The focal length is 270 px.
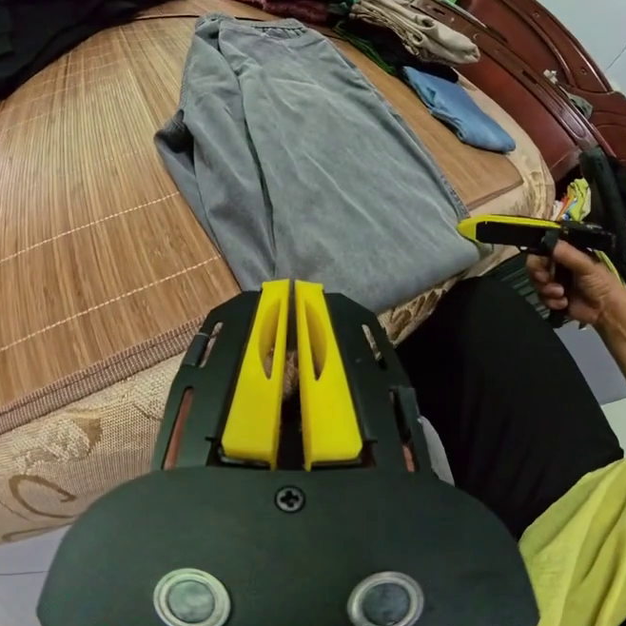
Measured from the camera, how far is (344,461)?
6.5 centimetres

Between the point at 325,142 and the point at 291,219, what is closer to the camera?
the point at 291,219

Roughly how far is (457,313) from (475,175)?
0.331 meters

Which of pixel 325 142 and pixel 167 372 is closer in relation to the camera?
pixel 167 372

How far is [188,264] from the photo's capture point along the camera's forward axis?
16.8 cm

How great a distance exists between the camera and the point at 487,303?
28.7cm

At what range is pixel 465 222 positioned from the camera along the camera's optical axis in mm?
295

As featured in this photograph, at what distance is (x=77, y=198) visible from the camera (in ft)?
0.488

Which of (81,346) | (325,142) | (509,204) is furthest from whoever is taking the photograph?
(509,204)

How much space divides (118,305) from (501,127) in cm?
104.3

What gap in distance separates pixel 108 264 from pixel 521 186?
2.965 feet

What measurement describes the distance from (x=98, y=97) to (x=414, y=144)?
0.428m

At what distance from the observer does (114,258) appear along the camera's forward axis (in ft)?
0.490

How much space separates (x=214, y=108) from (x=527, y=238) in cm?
36.9

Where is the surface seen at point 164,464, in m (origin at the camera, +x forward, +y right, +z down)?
(0.057, -0.037, 0.040)

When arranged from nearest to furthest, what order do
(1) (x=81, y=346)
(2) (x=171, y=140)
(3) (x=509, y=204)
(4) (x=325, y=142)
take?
(1) (x=81, y=346) < (2) (x=171, y=140) < (4) (x=325, y=142) < (3) (x=509, y=204)

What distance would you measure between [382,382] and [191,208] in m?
0.182

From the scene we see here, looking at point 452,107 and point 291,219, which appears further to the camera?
point 452,107

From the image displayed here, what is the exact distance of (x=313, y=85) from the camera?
1.028ft

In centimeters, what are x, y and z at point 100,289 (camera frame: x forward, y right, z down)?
(13.9, -13.6, -1.3)

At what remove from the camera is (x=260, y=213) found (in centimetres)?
19.0

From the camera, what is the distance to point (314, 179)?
8.98 inches

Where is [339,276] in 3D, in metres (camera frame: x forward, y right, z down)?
(0.201, 0.020, -0.027)
